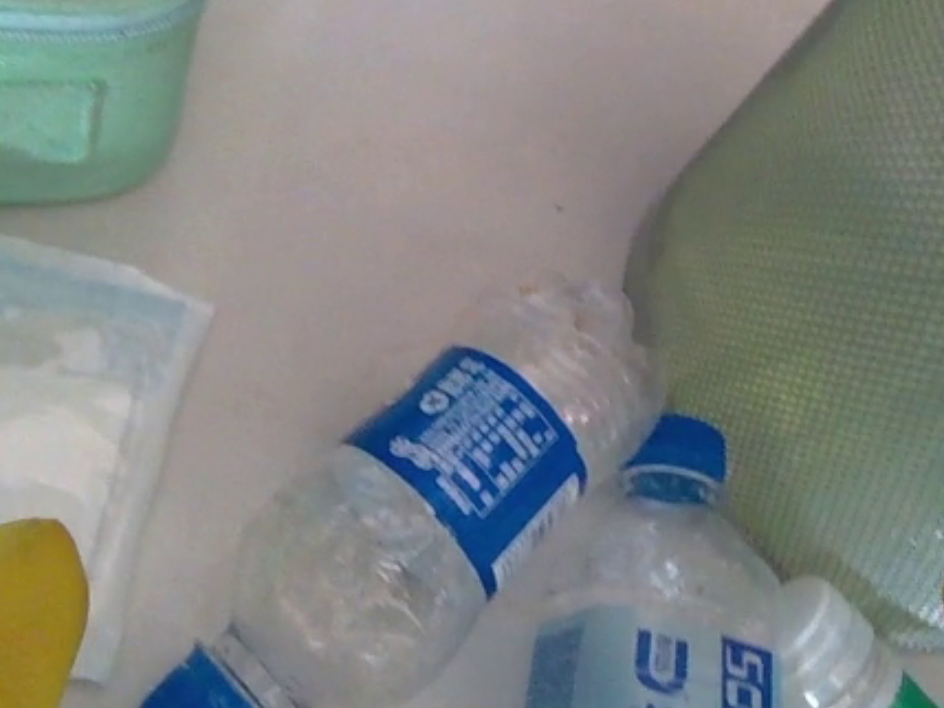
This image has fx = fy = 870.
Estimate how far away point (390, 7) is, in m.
0.358
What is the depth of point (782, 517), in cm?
27.5
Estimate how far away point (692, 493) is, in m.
0.258
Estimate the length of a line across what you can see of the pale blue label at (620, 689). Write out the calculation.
True size ≈ 6.3 cm
Opposite edges: (529, 689), (775, 689)
Apparent size = 775 − 529 = 246 px
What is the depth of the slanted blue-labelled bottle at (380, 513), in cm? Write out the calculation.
True size ≈ 5.1 cm
Opposite edges: (324, 463), (483, 605)
Apparent size = √((483 − 324)² + (605 − 463)²) = 213 px
Distance = focal length × true size ÷ apparent size = 870 × 5.1 ÷ 213 = 20.8 cm
